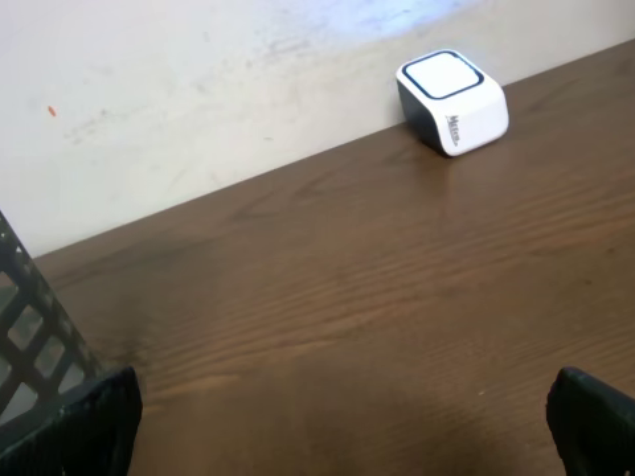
Compared with the surface at (x=296, y=314), is the surface at (x=367, y=376) closer to the camera? (Y/N)
Y
What depth would a depth sensor at the camera report for the surface at (x=429, y=364)? (Unit: centimeters) Spell it out.
Twenty-eight centimetres
What's the distance from my viewpoint to the surface at (x=274, y=130)? (Unit: centimeters) Spell it out.
Fifty-nine centimetres
What's the depth to the surface at (x=127, y=200)? (Unit: centimeters) Spell it out.
Sixty centimetres
Camera distance of the surface at (x=151, y=189)? (Unit: centimeters) Spell it out.
Sixty centimetres
Distance of the surface at (x=4, y=369) from the lens? (Unit: centimeters) Spell it out.
Twenty-one centimetres
